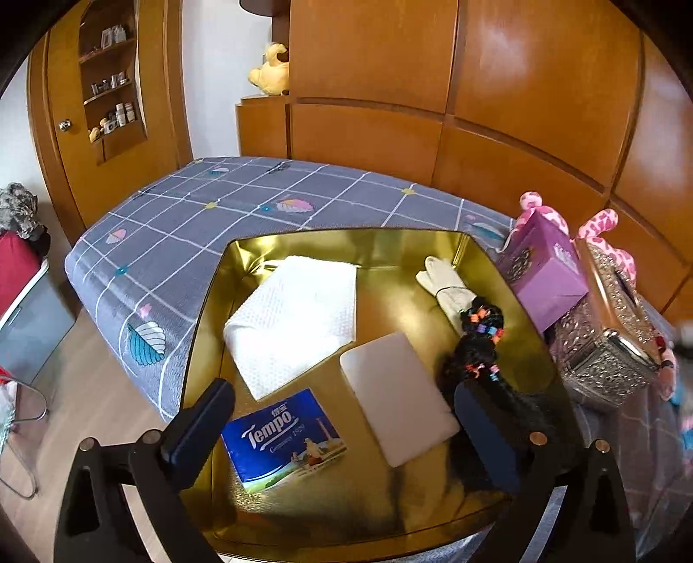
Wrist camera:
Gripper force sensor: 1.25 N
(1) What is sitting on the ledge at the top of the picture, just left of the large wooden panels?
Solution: A yellow plush toy
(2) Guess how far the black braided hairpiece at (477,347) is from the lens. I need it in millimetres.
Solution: 183 mm
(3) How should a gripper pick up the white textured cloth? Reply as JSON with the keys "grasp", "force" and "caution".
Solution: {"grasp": "pinch a raised edge or fold from above", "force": "gentle", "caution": "lift slowly so it does not drag nearby items"}
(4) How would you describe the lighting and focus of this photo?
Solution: The scene is brightly lit and mostly in focus, with shiny reflections on the metallic surface and dark corners around the frame.
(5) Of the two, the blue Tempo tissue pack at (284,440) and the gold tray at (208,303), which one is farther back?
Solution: The gold tray
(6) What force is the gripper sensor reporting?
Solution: The gripper force sensor is reporting 1.25 N.
